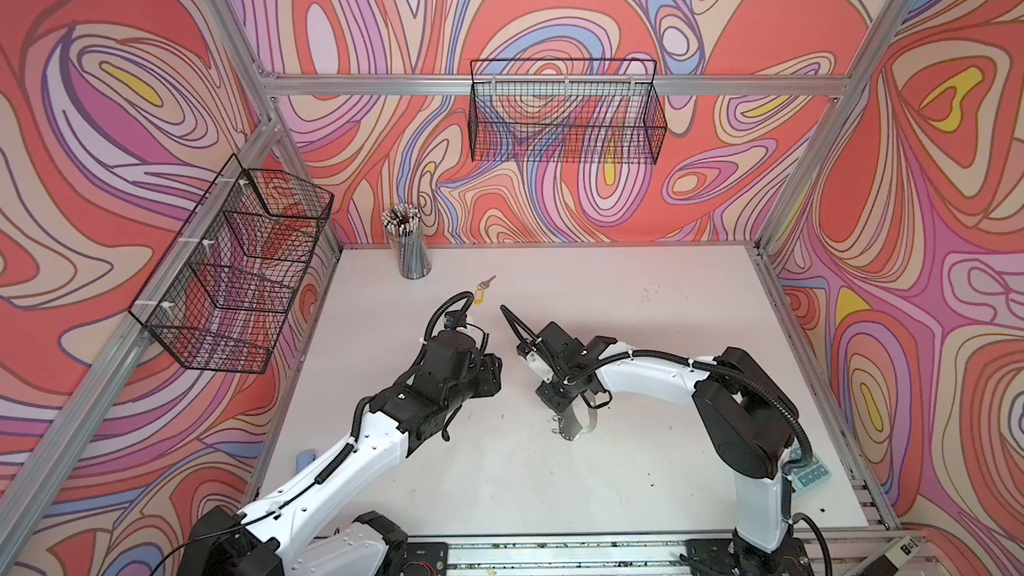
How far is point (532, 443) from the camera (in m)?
0.889
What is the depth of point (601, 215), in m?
1.224
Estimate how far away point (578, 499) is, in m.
0.824
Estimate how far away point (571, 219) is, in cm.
123.2
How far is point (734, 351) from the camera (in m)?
0.548
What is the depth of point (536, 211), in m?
1.210
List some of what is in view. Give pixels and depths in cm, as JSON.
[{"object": "metal cup of pens", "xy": [404, 224], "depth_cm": 103.6}]
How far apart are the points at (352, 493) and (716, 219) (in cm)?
110.6
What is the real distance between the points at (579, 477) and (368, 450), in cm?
47.4
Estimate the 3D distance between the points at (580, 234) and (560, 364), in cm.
60.8
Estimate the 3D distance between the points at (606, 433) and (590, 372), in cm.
30.9
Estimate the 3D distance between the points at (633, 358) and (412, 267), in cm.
68.8
